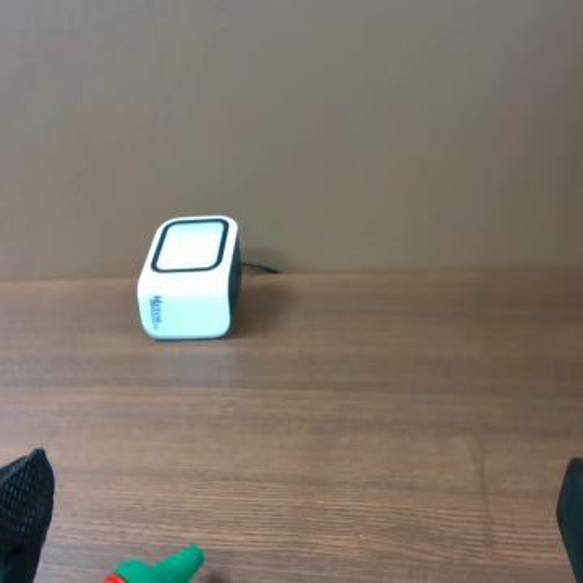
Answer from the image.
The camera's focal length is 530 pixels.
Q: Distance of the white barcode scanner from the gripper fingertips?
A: 42.2 cm
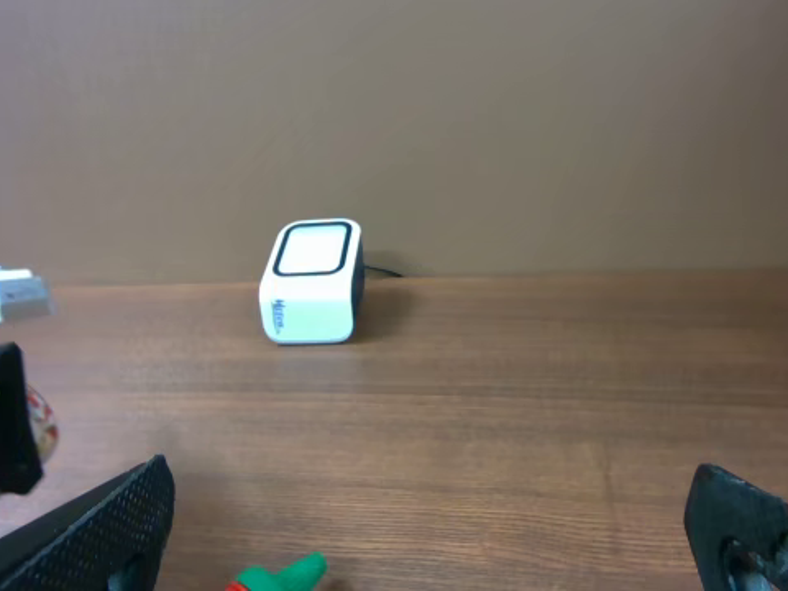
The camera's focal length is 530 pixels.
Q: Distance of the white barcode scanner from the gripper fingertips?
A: 42.2 cm
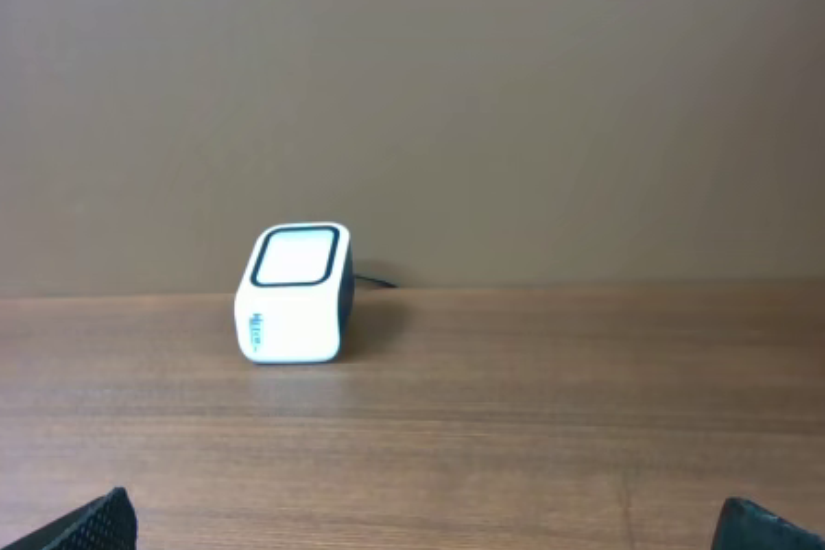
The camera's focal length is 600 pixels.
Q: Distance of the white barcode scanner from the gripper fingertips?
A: 41.6 cm
